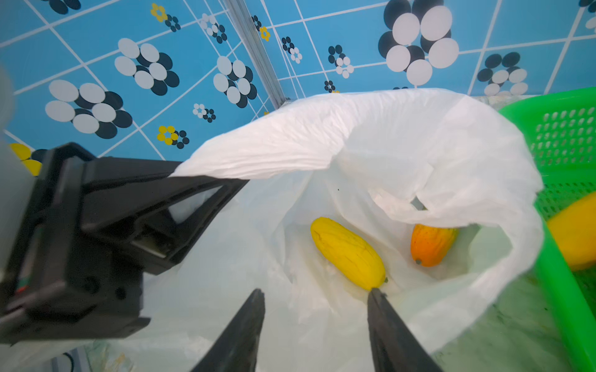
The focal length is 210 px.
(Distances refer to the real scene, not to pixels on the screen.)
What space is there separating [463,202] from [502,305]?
0.17 m

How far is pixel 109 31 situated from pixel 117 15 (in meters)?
0.04

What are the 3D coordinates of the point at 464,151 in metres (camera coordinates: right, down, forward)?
(0.106, -0.020, 0.148)

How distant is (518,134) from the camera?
0.15 m

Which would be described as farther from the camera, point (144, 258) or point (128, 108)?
point (128, 108)

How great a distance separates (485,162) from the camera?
0.14 m

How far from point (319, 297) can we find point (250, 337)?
0.23 m

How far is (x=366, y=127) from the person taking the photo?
134 millimetres

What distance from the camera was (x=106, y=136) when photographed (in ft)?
1.45

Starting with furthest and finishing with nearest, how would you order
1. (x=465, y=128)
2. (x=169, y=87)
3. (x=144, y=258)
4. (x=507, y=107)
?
(x=169, y=87) → (x=507, y=107) → (x=465, y=128) → (x=144, y=258)

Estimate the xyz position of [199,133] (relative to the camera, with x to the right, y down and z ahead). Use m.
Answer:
(-0.326, -0.126, 0.590)

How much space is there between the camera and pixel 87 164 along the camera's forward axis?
0.363 ft

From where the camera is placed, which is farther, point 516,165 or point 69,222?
point 516,165

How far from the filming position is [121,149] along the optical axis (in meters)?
0.46

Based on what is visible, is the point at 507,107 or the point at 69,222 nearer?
the point at 69,222

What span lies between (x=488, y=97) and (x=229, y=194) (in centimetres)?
50.7

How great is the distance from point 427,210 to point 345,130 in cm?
7.9

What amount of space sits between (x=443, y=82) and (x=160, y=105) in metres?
0.67

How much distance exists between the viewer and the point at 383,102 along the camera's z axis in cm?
14.4

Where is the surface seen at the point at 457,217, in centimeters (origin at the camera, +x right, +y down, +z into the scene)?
(9.0, 2.2, 13.2)

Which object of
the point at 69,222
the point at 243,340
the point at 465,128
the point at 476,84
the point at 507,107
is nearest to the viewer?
the point at 243,340

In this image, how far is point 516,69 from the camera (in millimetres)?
390

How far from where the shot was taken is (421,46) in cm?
44.6
